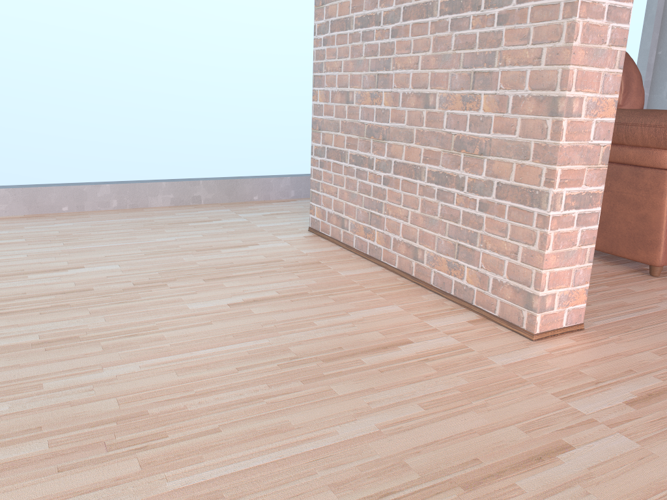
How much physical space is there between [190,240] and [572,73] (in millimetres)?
1695

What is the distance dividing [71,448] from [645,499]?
1.01 metres

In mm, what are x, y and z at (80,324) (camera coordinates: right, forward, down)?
(-703, 1605, 207)

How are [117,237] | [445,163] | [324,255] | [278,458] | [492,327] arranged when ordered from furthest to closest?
[117,237], [324,255], [445,163], [492,327], [278,458]

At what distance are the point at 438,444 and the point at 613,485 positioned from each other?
31cm

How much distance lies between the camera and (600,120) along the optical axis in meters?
1.51

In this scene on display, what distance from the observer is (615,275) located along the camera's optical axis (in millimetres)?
2241

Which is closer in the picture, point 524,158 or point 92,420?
point 92,420

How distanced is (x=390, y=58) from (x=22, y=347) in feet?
4.89

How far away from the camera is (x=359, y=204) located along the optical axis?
2355 mm

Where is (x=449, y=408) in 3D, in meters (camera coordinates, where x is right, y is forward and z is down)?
(0.25, 1.24, 0.34)

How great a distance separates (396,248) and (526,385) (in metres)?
0.89

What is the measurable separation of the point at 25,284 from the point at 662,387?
6.21 feet

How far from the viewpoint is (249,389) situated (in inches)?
50.7

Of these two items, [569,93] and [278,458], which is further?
[569,93]

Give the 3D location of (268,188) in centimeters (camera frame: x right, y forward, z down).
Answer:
(-40, 352, -37)

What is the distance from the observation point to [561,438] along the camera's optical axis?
114cm

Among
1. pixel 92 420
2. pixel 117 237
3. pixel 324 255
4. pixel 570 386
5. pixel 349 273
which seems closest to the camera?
pixel 92 420

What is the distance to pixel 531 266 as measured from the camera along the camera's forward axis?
158 cm

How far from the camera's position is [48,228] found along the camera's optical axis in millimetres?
2656

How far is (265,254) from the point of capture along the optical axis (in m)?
2.36

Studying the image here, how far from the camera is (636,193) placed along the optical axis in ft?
7.17

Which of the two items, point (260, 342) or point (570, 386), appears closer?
point (570, 386)
